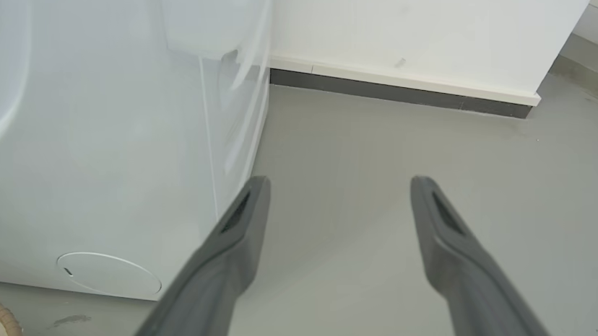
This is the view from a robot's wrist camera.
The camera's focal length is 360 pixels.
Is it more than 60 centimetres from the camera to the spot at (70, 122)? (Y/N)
N
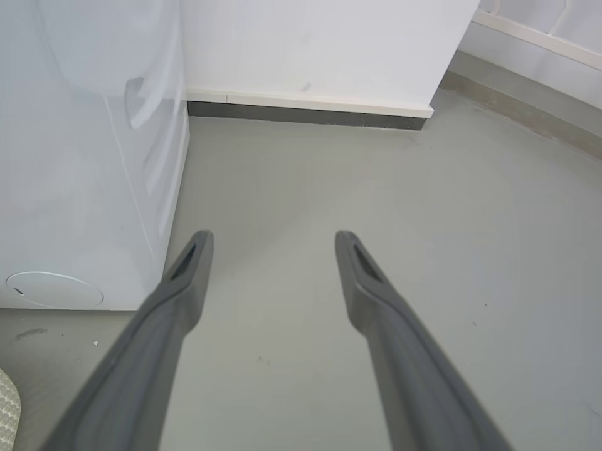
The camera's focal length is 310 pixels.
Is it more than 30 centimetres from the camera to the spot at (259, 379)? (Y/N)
Y
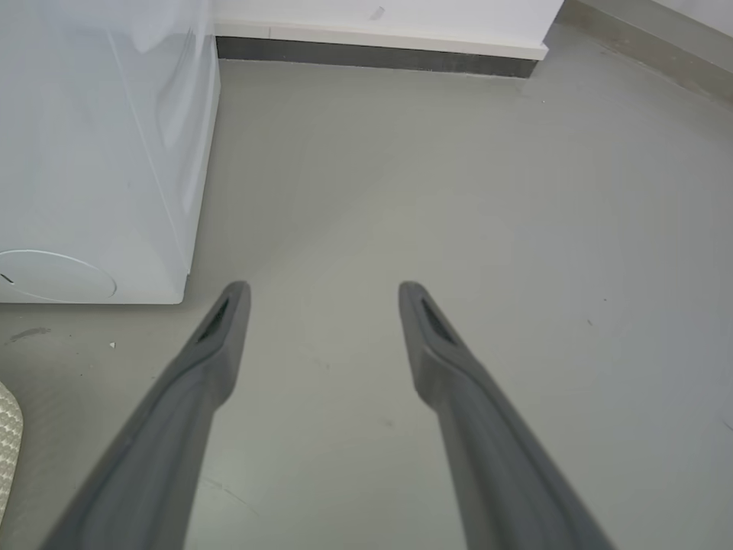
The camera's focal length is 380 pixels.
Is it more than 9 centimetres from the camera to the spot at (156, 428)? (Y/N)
N
